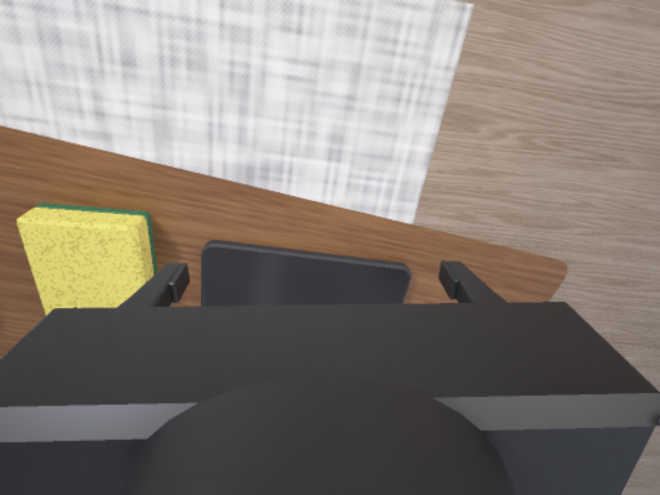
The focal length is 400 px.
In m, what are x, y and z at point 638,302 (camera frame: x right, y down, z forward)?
(1.165, 0.207, 1.492)

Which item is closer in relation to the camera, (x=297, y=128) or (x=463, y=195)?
(x=297, y=128)

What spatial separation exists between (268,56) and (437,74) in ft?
0.306

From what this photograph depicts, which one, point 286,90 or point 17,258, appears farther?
point 17,258

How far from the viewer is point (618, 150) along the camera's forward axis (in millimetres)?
1190

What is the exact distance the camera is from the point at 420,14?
20.5 centimetres

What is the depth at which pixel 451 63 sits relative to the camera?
0.218 metres

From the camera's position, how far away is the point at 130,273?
248 mm

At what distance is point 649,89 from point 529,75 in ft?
1.158

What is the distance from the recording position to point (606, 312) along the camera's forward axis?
4.959 feet

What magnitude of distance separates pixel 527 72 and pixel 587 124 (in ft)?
0.827

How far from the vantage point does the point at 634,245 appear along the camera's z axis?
1.364m

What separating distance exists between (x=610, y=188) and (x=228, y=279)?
138.6cm

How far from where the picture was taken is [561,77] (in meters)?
1.081

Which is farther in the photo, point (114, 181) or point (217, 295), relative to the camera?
point (217, 295)

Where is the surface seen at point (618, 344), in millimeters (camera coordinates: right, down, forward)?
(1166, 394, 1600)

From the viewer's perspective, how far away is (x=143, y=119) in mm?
226
